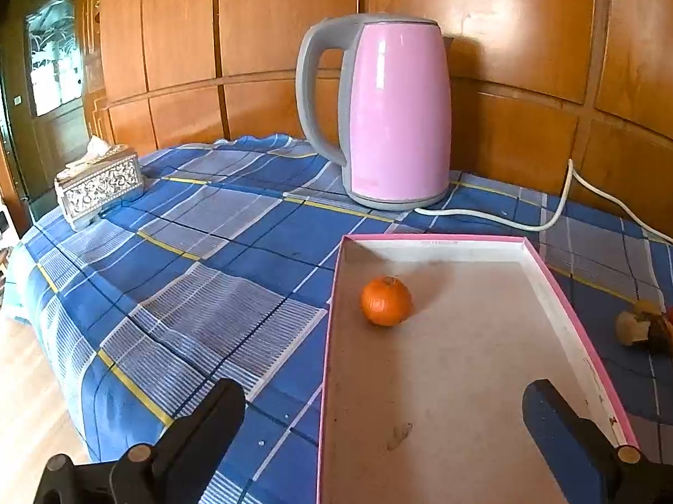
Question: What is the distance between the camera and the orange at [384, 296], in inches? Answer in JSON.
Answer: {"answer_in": 10}

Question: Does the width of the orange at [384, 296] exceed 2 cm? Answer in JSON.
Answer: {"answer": true}

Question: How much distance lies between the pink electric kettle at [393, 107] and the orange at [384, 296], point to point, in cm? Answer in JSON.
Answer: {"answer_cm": 23}

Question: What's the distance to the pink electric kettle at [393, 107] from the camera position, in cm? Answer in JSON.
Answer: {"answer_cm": 35}

